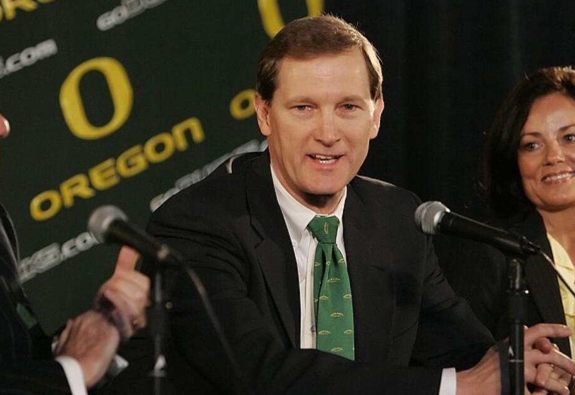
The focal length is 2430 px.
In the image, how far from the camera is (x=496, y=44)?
33.2 ft

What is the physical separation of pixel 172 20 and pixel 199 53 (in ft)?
0.55

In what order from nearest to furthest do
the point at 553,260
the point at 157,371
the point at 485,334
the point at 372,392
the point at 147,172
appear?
1. the point at 157,371
2. the point at 372,392
3. the point at 485,334
4. the point at 553,260
5. the point at 147,172

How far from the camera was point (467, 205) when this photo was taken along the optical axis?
33.2 ft

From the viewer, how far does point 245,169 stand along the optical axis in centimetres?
646

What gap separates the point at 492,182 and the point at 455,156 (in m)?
1.74

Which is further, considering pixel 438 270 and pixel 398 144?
pixel 398 144

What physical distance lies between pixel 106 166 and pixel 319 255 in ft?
10.9

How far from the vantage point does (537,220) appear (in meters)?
8.20

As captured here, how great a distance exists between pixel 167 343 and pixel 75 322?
99cm

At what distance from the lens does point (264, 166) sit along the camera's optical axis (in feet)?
21.1

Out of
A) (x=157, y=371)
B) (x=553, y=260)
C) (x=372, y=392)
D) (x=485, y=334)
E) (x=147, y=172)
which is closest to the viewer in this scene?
(x=157, y=371)

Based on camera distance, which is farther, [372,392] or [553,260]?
[553,260]

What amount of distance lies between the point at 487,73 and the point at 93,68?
1781 mm

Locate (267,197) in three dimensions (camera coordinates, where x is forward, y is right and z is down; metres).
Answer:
(6.23, -0.05, 0.00)

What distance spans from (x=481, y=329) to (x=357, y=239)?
0.41 meters

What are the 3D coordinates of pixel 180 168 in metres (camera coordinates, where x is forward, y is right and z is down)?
(9.52, -0.42, -0.11)

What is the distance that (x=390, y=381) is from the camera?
17.5ft

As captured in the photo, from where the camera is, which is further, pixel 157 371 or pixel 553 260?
pixel 553 260

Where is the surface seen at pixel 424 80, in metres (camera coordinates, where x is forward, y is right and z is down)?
(10.07, 0.57, -0.49)

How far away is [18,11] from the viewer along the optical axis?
9.19 metres

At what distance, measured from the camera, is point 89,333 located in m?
4.81

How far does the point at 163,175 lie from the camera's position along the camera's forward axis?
31.2 ft
